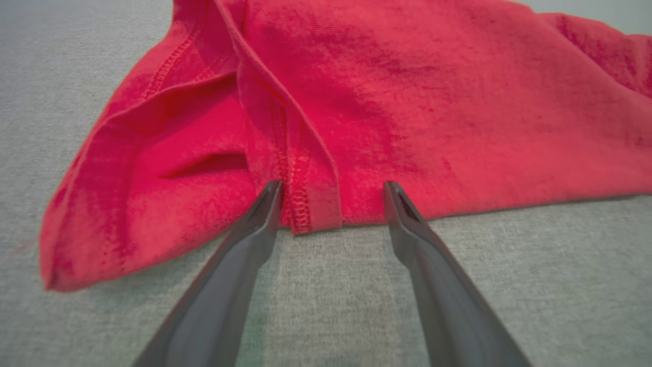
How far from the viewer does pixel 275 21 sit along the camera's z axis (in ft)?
0.35

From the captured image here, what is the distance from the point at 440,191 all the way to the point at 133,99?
139 mm

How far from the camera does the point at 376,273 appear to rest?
97 mm

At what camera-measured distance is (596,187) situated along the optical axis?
0.395 ft

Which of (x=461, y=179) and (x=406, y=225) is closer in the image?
(x=406, y=225)

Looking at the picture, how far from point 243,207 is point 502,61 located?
0.14 meters

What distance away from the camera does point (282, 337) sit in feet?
0.27

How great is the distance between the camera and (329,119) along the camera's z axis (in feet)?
0.37

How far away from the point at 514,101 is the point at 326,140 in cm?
9.6

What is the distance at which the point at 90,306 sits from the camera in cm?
8.2

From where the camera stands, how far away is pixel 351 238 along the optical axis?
0.10 metres

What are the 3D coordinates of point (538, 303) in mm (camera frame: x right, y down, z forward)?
(84, 52, 95)

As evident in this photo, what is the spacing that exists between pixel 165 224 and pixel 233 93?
2.51 inches

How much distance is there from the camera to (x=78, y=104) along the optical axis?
138 millimetres

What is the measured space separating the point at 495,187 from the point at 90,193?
0.16m

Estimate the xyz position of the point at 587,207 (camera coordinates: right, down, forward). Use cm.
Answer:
(13.4, 1.8, 12.2)

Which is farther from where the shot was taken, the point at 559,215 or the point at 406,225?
the point at 559,215

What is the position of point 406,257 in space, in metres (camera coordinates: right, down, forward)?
(0.025, 0.027, 0.080)

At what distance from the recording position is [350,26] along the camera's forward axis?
109 mm

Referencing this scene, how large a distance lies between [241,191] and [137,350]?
64 mm
